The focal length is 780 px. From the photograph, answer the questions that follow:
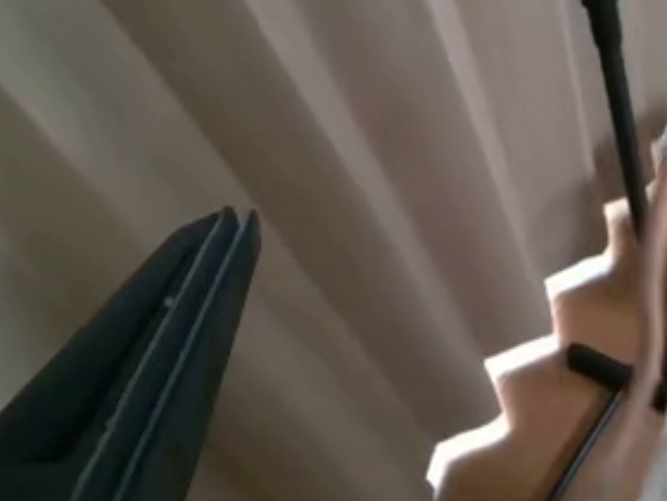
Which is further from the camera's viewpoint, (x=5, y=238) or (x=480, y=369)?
(x=480, y=369)

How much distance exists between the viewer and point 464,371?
121.6cm

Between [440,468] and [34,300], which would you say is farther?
[440,468]

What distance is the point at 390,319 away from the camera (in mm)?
1056

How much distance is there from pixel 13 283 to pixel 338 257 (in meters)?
0.366

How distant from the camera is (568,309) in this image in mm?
1406

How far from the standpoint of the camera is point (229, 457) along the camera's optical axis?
0.991 metres

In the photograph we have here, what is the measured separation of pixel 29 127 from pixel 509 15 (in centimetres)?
60.7

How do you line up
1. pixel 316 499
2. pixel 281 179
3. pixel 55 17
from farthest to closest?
pixel 316 499
pixel 281 179
pixel 55 17

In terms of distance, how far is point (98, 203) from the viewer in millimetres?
730

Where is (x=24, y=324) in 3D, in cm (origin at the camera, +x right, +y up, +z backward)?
(-26.5, -6.5, -73.9)

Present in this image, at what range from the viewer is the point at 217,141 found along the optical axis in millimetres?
806

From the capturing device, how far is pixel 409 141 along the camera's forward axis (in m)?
0.977

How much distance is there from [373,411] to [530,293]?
1.142 ft

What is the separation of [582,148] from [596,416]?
461 mm

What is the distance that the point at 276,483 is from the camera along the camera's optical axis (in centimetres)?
105.9

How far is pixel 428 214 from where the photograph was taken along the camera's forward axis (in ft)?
3.492

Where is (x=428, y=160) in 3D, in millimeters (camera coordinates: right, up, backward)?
(127, 119, -1010)

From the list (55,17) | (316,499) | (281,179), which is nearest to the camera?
(55,17)

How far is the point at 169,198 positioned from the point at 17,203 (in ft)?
0.449

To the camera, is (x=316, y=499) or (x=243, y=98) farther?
(x=316, y=499)

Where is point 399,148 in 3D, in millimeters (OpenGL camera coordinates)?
(86, 128, -972)

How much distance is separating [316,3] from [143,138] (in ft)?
0.739
